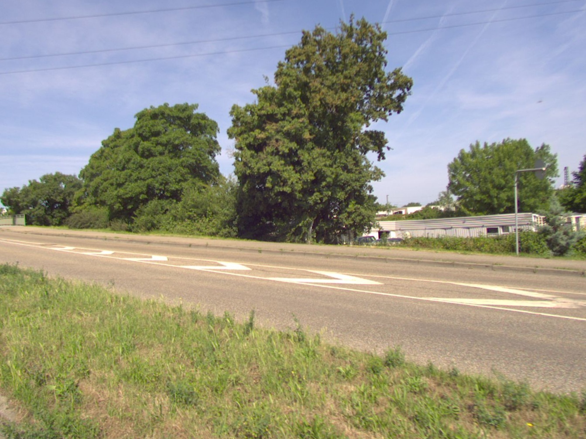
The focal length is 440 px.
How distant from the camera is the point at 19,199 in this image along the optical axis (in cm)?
4530

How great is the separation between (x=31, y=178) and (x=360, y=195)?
4189cm

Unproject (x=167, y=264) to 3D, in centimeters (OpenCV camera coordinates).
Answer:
(-353, 123, 1194)

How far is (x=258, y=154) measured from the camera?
20109 mm

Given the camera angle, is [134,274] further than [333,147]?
No

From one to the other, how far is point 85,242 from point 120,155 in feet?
46.3

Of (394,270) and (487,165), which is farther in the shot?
(487,165)

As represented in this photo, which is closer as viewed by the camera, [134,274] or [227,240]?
[134,274]

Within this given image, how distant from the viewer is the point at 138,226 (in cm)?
3201

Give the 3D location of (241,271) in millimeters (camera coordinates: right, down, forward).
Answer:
(-1271, 1257, 10722)

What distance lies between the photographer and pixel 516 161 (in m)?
48.2

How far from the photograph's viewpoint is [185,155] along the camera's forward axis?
32508mm

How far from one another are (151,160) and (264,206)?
45.2 feet

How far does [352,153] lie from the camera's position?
71.7 ft

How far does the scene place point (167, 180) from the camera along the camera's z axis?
31086 mm

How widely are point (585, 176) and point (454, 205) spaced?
1385 inches

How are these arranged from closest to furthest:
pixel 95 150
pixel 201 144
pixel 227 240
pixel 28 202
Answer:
pixel 227 240, pixel 201 144, pixel 95 150, pixel 28 202

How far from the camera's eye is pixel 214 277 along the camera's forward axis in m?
9.58

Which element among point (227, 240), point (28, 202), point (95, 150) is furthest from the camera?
point (28, 202)

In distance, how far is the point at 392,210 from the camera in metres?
22.6

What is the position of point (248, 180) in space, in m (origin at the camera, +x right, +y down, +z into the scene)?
(-2.09, -1.77, 20.09)

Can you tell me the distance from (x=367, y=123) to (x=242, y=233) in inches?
340

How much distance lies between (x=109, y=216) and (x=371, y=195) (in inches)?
824
